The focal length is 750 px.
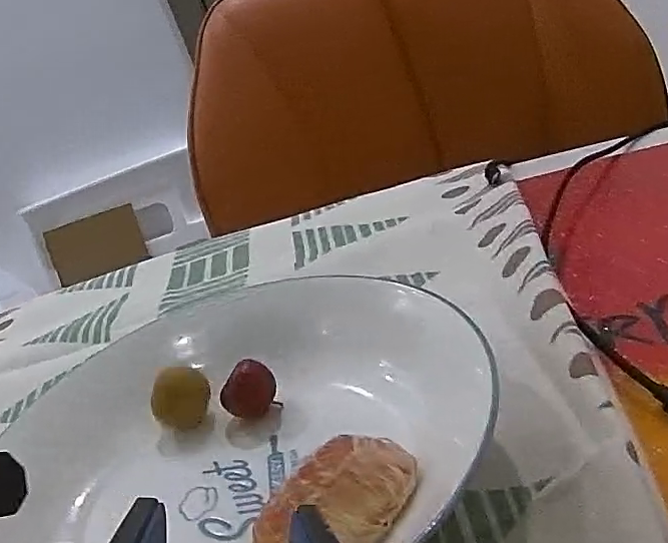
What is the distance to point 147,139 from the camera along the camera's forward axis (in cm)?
170.9

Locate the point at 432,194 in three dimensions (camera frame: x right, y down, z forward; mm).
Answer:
(64, -50, 481)

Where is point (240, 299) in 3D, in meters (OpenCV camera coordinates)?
(-0.042, 0.012, 0.340)

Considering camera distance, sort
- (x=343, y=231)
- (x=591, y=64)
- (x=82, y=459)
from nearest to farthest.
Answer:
(x=82, y=459), (x=343, y=231), (x=591, y=64)

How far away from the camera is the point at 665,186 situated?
0.410m

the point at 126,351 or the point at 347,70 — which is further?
the point at 347,70

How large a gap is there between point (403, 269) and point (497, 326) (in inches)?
3.69

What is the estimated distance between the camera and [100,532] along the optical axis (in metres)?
0.268

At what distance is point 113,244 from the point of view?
1.749m

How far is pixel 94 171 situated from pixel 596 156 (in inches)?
58.40

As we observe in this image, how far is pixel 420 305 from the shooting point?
29.2 cm

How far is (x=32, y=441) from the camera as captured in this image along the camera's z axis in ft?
0.970

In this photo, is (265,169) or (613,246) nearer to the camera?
(613,246)

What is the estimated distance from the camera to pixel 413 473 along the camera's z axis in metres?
0.242

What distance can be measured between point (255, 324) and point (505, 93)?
1.646 ft

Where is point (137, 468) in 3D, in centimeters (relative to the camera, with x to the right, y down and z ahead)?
(-8.2, 8.3, 30.1)

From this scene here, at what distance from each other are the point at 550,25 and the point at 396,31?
0.522 feet

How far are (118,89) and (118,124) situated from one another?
86mm

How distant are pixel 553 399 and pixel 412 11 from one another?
1.902ft

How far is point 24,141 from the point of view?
169.2 cm

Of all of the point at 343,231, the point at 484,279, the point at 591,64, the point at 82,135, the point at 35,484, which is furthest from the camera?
the point at 82,135

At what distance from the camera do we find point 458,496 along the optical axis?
0.626ft
